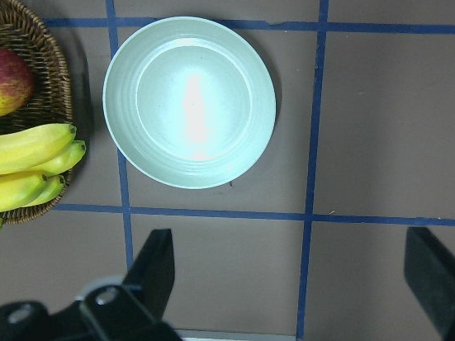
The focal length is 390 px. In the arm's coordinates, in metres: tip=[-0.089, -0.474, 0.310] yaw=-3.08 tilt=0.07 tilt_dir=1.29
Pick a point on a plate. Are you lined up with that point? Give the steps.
Plate: at (189, 97)
Going straight down, the gripper lands at: (282, 104)
Gap right in the picture ≈ -0.109 m
Gap up in the picture ≈ 0.011 m
Picture right, in the arm's axes = (cos(yaw), sin(yaw)) = (cos(-3.08), sin(-3.08)) = (-0.998, -0.062)
Picture up, in the arm's axes = (-sin(yaw), cos(yaw)) = (0.062, -0.998)
Move = gap right · picture right + gap up · picture up = -0.109 · (-0.998, -0.062) + 0.011 · (0.062, -0.998) = (0.109, -0.004) m
New position = tip + move = (-0.089, -0.474) + (0.109, -0.004) = (0.020, -0.478) m
Distance to move = √(0.109² + (-0.004)²) = 0.109 m
Lined up (within 0.02 m)? 0.109 ≥ 0.02, so no
